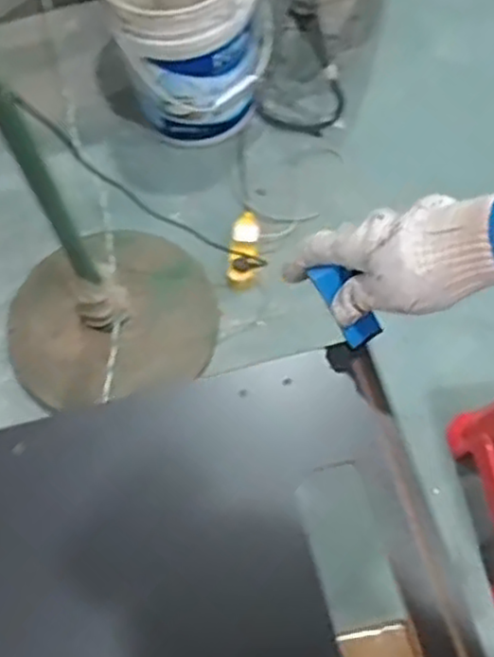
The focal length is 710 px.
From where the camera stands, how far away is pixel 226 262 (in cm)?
150.4

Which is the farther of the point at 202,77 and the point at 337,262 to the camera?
the point at 202,77

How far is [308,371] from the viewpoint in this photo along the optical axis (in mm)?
505

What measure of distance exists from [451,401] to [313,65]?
87.4 cm

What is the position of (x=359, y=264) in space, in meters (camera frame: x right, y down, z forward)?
(0.070, -0.040, 0.458)

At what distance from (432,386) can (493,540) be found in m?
0.30

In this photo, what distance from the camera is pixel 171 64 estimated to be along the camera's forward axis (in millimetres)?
1457

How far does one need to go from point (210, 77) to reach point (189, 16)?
0.14 metres

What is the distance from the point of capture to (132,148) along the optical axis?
166.9 centimetres

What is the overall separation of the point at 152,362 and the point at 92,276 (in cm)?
21.4

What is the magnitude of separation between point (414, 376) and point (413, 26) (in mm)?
971

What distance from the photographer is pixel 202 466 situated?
0.50m

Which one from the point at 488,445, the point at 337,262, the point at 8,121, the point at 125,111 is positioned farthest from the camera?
the point at 125,111

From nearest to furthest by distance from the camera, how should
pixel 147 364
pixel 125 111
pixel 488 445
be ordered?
pixel 488 445 → pixel 147 364 → pixel 125 111

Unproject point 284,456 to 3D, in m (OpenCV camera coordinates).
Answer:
(0.026, 0.089, 0.498)

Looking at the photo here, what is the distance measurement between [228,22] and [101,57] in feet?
1.95

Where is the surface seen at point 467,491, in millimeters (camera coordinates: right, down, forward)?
(395, 294, 1304)

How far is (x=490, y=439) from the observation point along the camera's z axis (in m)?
1.19

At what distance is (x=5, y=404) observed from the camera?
134.4 centimetres

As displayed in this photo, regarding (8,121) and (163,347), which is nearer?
(8,121)

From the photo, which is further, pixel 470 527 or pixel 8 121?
pixel 470 527

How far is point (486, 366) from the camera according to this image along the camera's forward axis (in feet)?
4.38

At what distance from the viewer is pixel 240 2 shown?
1.39 meters
